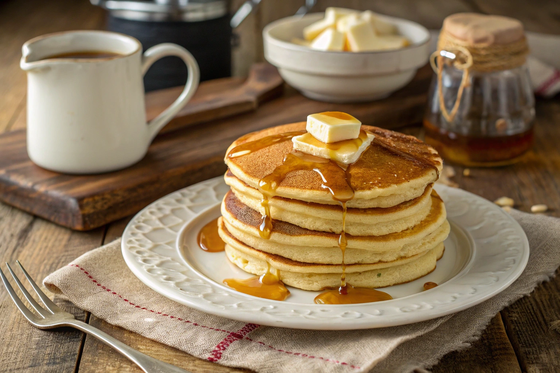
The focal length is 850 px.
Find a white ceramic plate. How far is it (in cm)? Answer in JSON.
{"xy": [203, 271], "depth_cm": 54.9}
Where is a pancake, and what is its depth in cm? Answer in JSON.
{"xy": [332, 251], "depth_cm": 52.6}
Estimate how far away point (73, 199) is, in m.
0.609
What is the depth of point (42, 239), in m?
0.605
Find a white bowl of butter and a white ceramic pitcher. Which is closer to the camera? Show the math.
White bowl of butter: pixel (344, 64), depth ≈ 75.5 cm
White ceramic pitcher: pixel (94, 99), depth ≈ 63.2 cm
Compare the depths: 63.2 < 75.5
Answer: white ceramic pitcher
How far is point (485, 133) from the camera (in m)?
0.705
